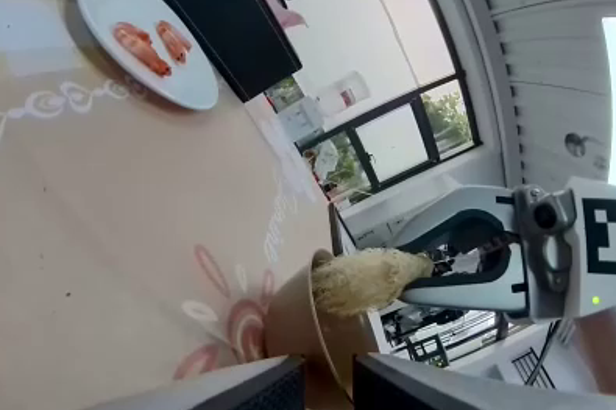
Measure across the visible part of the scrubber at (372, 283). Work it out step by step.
True span: about 4.1 cm
Opposite edges: (366, 248), (378, 310)
Span in the image = sqrt((378 - 366)^2 + (310 - 248)^2) = 63 px
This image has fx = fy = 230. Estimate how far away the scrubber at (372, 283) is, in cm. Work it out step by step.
Distance from the camera = focal length * true span / span in the image = 230 * 4.1 / 63 = 15.0 cm
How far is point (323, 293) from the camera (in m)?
0.147
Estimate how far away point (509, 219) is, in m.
0.156
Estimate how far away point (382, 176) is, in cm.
309.5
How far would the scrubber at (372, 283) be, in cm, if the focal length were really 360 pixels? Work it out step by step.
Distance from the camera = focal length * true span / span in the image = 360 * 4.1 / 63 = 23.4 cm
